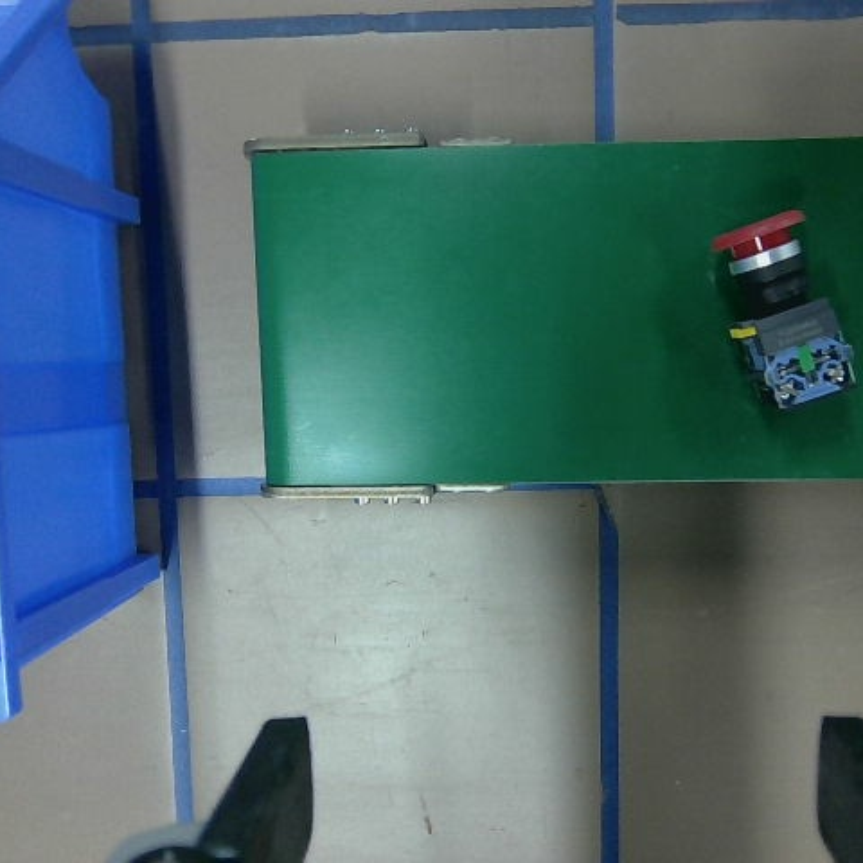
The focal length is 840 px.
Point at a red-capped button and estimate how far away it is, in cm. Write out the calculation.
Position in the image: (752, 238)
Endpoints: (720, 251), (804, 220)
Apparent size = √((804 − 720)² + (251 − 220)²) = 90 px
Real size ≈ 4.0 cm
Depth = focal length × real size / apparent size = 840 × 4.0 / 90 = 37.3 cm
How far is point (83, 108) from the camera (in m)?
0.414
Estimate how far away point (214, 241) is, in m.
0.452
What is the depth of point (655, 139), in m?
0.440
